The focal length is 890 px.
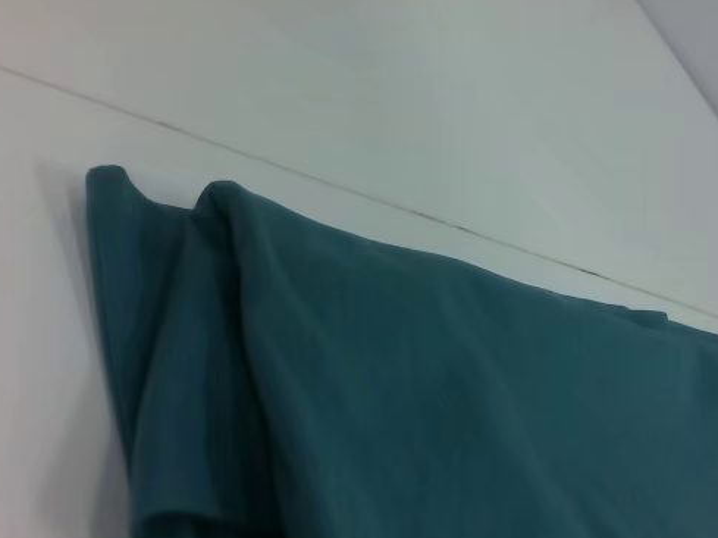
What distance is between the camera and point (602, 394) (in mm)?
454

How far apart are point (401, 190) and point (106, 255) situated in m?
0.207

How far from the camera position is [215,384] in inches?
10.91

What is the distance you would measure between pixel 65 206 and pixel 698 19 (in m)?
0.974

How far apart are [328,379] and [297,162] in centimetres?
14.1

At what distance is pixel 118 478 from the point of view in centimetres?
24.6

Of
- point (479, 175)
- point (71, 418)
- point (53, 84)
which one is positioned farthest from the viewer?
point (479, 175)

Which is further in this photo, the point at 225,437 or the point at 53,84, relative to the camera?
the point at 53,84

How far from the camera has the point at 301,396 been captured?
28.3 centimetres

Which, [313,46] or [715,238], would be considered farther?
[715,238]

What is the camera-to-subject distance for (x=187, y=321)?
287 millimetres

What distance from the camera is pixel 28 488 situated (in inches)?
8.91

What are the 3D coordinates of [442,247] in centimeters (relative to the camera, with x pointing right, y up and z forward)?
(4.2, 1.1, 45.2)

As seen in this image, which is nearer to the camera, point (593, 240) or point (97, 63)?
point (97, 63)

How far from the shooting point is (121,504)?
241mm

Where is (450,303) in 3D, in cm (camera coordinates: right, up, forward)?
(4.1, -1.6, 40.4)

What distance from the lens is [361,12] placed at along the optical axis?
1.901 feet

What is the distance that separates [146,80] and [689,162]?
0.619 m

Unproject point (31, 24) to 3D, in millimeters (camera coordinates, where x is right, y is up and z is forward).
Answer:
(-128, 95, 352)

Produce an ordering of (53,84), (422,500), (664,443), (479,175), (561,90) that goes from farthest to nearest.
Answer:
(561,90) → (479,175) → (664,443) → (53,84) → (422,500)

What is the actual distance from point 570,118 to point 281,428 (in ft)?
1.661

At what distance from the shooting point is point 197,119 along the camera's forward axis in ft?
1.258

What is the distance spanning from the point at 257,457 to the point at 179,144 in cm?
14.9
